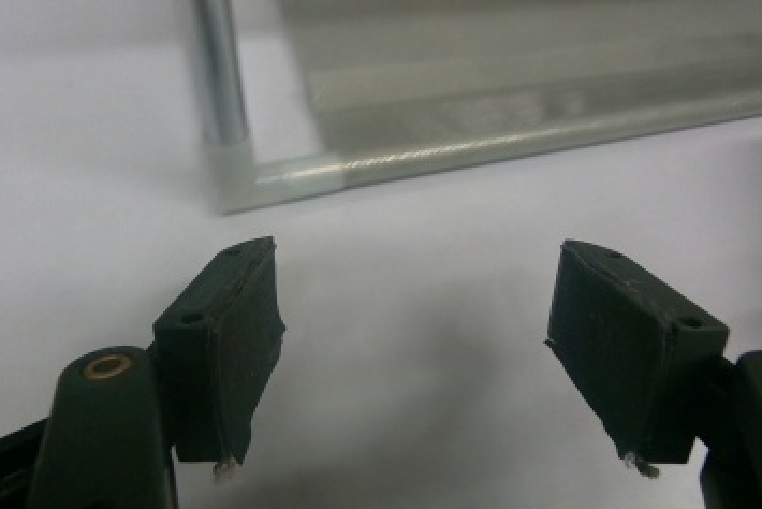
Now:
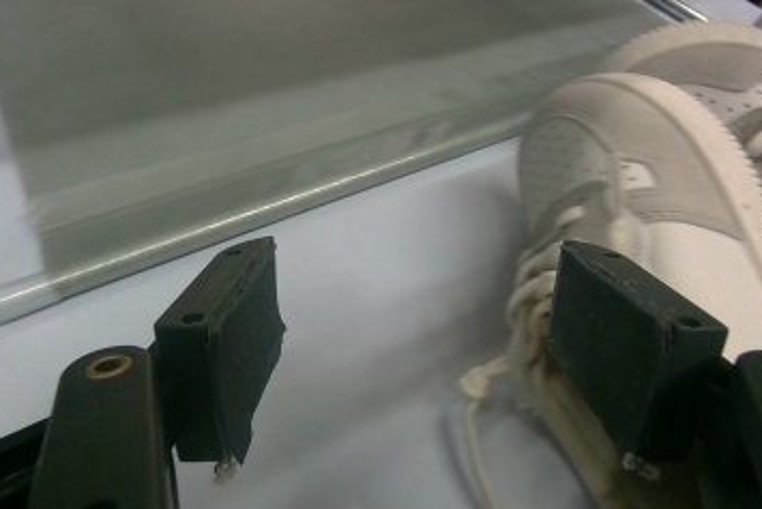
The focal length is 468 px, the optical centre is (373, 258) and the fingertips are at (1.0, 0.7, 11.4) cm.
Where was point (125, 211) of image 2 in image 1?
[403, 106]
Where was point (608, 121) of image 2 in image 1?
out of view
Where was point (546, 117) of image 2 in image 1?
out of view
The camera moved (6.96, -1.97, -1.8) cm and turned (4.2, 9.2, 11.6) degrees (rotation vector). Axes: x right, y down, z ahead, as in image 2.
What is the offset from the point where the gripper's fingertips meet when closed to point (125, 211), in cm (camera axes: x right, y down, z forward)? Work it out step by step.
Match in image 1: (403, 106)
Lens distortion: small
With the camera's turn undone = (403, 106) rotated by (-4.2, -9.2, -11.6) degrees = (301, 147)
Disparity in x = 301 - 125 = 176 px
Pixels from centre = 301 - 373 = -72 px
Depth = (focal length * move right - pixels from centre * move ahead) / disparity = (468 * 6.96 - (-72) * (-1.8)) / 176 = (3257.28 - 129.6) / 176 = 3127.68 / 176 = 17.8 cm
Right of the camera = (x - centre x) * depth / focal length = (125 - 373) * 17.8 / 468 = -9.4 cm
Down from the camera = (y - centre y) * depth / focal length = (211 - 258) * 17.8 / 468 = -1.8 cm
From the fingertips = (right, down, depth) - fingertips = (-9.4, -1.8, 17.8) - (1.0, 0.7, 11.4) = (-10.4, -2.5, 6.4) cm
Would the fingertips close on that exact spot? no
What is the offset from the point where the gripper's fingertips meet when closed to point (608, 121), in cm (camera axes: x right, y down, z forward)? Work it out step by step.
Match in image 1: out of view, so can't triangulate
Depth: about 15.2 cm
Right of the camera = (x - centre x) * depth / focal length = (608 - 373) * 15.2 / 468 = 7.6 cm
Down from the camera = (y - centre y) * depth / focal length = (121 - 258) * 15.2 / 468 = -4.4 cm
From the fingertips = (right, down, depth) - fingertips = (7.6, -4.4, 15.2) - (1.0, 0.7, 11.4) = (6.6, -5.1, 3.8) cm
Would the fingertips close on that exact spot? no
